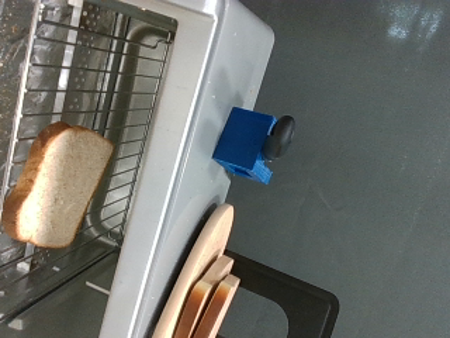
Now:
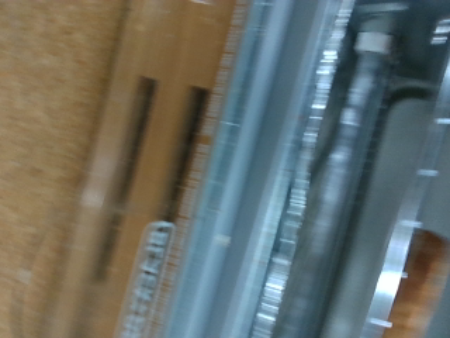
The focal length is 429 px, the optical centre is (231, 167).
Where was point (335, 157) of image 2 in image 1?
[62, 75]
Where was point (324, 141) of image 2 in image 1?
[53, 64]
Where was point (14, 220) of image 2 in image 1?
out of view
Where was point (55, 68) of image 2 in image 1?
out of view
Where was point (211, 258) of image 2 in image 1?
out of view
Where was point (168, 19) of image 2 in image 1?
out of view
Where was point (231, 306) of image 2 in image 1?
out of view
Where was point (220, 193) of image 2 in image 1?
out of view
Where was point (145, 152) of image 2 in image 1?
out of view
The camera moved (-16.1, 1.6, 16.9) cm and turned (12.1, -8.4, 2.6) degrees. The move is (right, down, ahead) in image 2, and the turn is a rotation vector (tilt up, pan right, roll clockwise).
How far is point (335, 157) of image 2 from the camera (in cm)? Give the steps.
In image 1: (62, 75)
Lens distortion: small
With the camera's turn undone = (62, 75) rotated by (-12.1, 8.4, -2.6) degrees = (132, 175)
Disparity in x = 132 - 335 = -203 px
Pixels from centre = 132 - 231 = -99 px
Depth = (focal length × move right - pixels from centre × move ahead) / disparity = (429 × (-16.1) - (-99) × 16.9) / (-203) = (-6906.9 - (-1673.1)) / (-203) = -5233.8 / (-203) = 25.8 cm
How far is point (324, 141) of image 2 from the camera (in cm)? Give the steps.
In image 1: (53, 64)
Lens distortion: small
With the camera's turn undone = (53, 64) rotated by (-12.1, 8.4, -2.6) degrees = (124, 165)
Disparity in x = 124 - 324 = -200 px
Pixels from centre = 124 - 231 = -107 px
Depth = (focal length × move right - pixels from centre × move ahead) / disparity = (429 × (-16.1) - (-107) × 16.9) / (-200) = (-6906.9 - (-1808.3)) / (-200) = -5098.6 / (-200) = 25.5 cm
